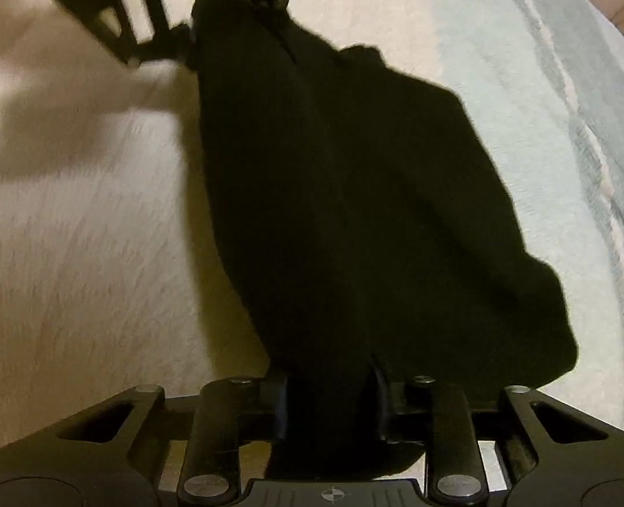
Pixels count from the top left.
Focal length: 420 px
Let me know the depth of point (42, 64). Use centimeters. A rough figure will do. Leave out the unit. 21
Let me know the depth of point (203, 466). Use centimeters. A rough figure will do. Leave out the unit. 6
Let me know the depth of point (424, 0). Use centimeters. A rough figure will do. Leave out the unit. 45
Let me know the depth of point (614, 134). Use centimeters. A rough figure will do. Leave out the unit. 55
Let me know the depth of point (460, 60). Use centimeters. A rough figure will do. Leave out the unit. 41
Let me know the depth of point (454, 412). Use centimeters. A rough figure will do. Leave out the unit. 8
